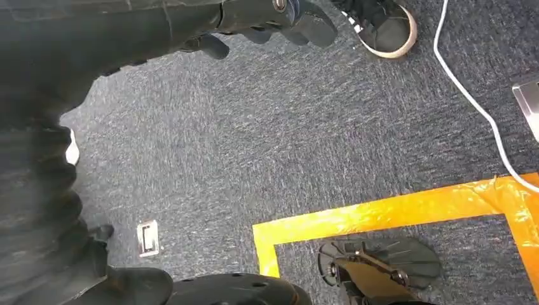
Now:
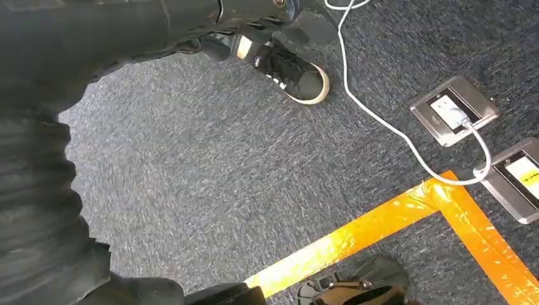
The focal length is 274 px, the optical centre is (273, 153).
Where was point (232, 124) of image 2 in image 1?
[290, 61]
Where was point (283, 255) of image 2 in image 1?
[314, 209]
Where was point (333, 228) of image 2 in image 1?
[373, 198]
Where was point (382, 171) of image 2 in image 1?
[448, 153]
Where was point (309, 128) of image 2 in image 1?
[375, 84]
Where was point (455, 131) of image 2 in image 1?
out of view
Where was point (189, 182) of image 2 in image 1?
[234, 114]
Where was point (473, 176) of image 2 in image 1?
out of view
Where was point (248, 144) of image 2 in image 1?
[302, 88]
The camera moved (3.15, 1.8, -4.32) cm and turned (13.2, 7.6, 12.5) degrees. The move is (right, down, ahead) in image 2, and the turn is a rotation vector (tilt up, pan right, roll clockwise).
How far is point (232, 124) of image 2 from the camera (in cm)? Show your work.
Match in image 1: (290, 61)
Lens distortion: small
With the camera's turn undone = (290, 61) rotated by (-13.2, -7.6, -12.5) degrees = (241, 129)
Disparity in x = 241 - 232 = 9 px, too small to triangulate
Depth by eye ~ 81.5 cm
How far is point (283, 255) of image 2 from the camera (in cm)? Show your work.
Match in image 1: (314, 209)
Lens distortion: small
With the camera's turn undone = (314, 209) rotated by (-13.2, -7.6, -12.5) degrees = (298, 270)
Disparity in x = 298 - 283 = 15 px
Pixels from centre = 298 - 273 = 25 px
Depth = (focal length * move right - pixels from centre * move ahead) / disparity = (274 * 3.15 - 25 * (-4.32)) / 15 = (863.1 - (-108)) / 15 = 971.1 / 15 = 64.7 cm
